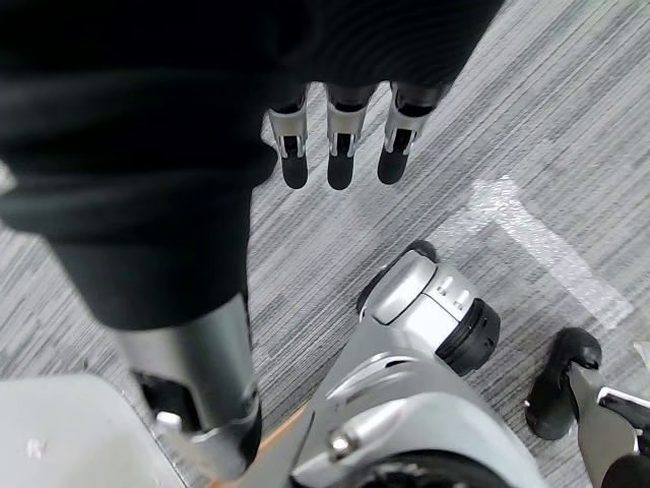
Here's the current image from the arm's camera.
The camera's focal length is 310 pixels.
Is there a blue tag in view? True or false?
False.

